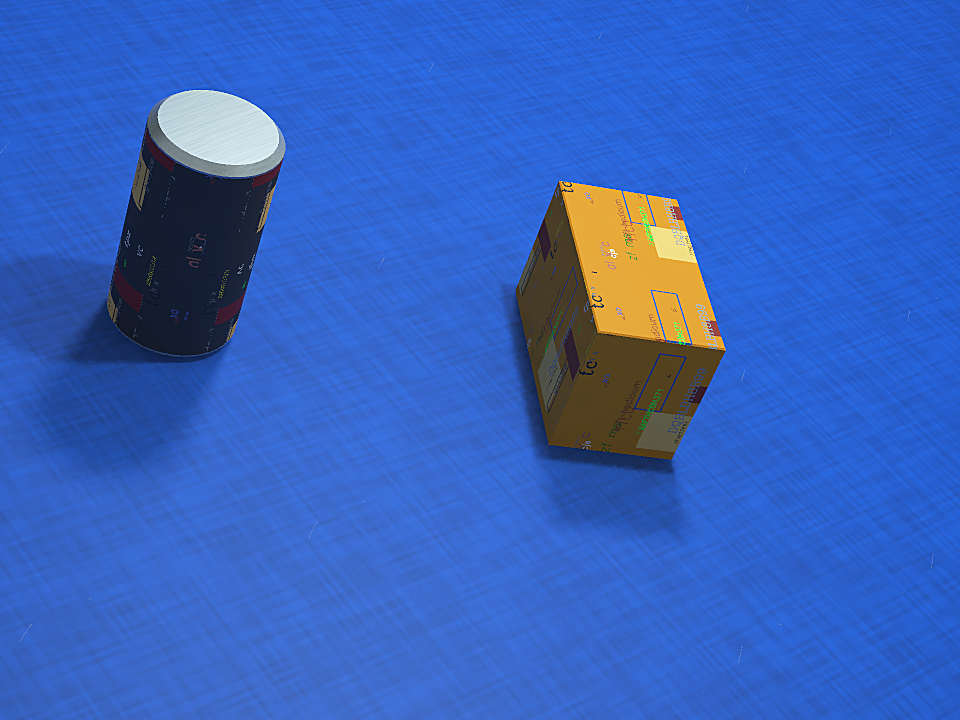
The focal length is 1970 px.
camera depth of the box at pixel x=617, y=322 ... 97.4 centimetres
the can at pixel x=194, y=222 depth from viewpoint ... 92.2 centimetres
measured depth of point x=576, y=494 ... 99.3 centimetres
